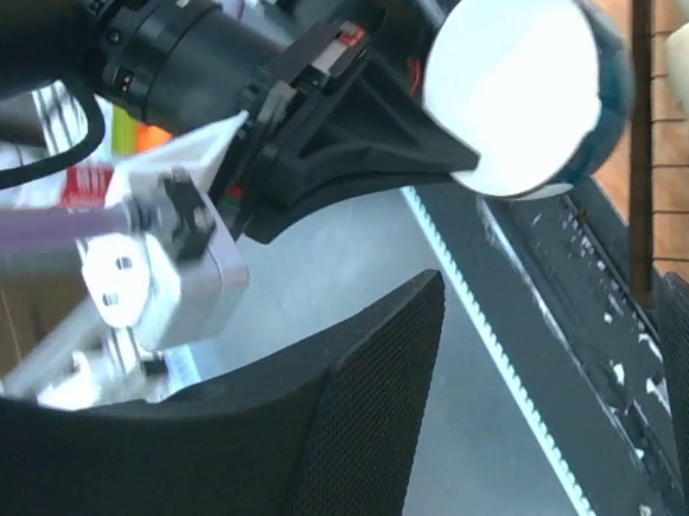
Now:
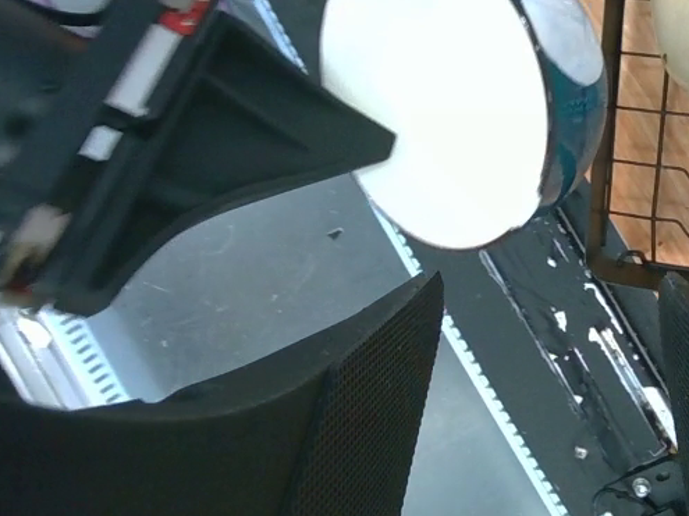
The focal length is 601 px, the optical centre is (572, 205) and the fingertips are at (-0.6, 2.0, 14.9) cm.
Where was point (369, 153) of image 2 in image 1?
[463, 162]
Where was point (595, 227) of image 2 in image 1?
[640, 274]
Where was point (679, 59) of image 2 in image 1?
out of view
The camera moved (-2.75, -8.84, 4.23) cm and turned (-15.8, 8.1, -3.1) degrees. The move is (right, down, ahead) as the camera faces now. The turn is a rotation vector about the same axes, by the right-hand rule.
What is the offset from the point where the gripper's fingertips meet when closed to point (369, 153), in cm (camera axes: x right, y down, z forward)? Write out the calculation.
Match in image 1: (463, 162)
Lens distortion: small
With the camera's turn undone = (463, 162) rotated by (15.8, -8.1, 3.1) degrees = (369, -27)
Disparity in y = -27 - 153 = -180 px
Pixels from centre = -27 - 205 = -232 px
Depth = (focal length × move down - pixels from centre × move ahead) / disparity = (601 × (-8.84) - (-232) × 4.23) / (-180) = (-5312.84 - (-981.36)) / (-180) = -4331.48 / (-180) = 24.1 cm
Right of the camera = (x - centre x) × depth / focal length = (369 - 572) × 24.1 / 601 = -8.1 cm
Down from the camera = (y - centre y) × depth / focal length = (153 - 205) × 24.1 / 601 = -2.1 cm
Offset = (right, down, depth) - fingertips = (-8.1, -2.1, 24.1) - (-0.6, 2.0, 14.9) = (-7.5, -4.1, 9.2) cm
Between the fingers? no
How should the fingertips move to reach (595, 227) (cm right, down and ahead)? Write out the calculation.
Match in image 1: (640, 274)
Lens distortion: small
With the camera's turn undone = (640, 274) rotated by (15.8, -8.1, 3.1) degrees = (555, 108)
Disparity in y = 108 - 227 = -119 px
Pixels from centre = 108 - 205 = -97 px
Depth = (focal length × move down - pixels from centre × move ahead) / disparity = (601 × (-8.84) - (-97) × 4.23) / (-119) = (-5312.84 - (-410.31)) / (-119) = -4902.53 / (-119) = 41.2 cm
Right of the camera = (x - centre x) × depth / focal length = (595 - 572) × 41.2 / 601 = 1.6 cm
Down from the camera = (y - centre y) × depth / focal length = (227 - 205) × 41.2 / 601 = 1.5 cm
Offset = (right, down, depth) - fingertips = (1.6, 1.5, 41.2) - (-0.6, 2.0, 14.9) = (2.2, -0.5, 26.3) cm
Between the fingers? no
